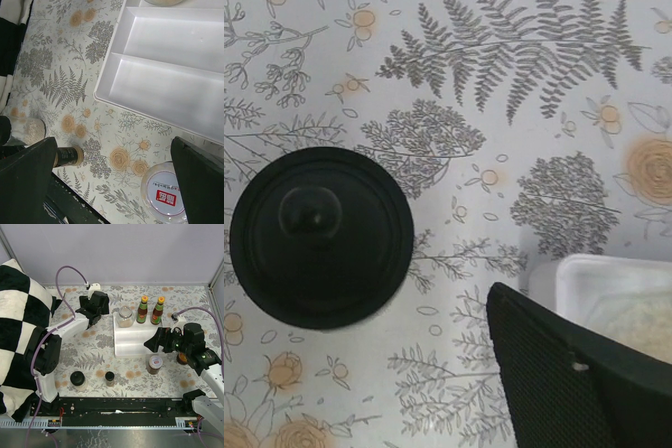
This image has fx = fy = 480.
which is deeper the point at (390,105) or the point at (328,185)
the point at (390,105)
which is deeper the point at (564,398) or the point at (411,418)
the point at (411,418)
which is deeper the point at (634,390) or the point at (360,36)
the point at (360,36)
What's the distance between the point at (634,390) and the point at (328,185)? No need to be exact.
approx. 0.11 meters
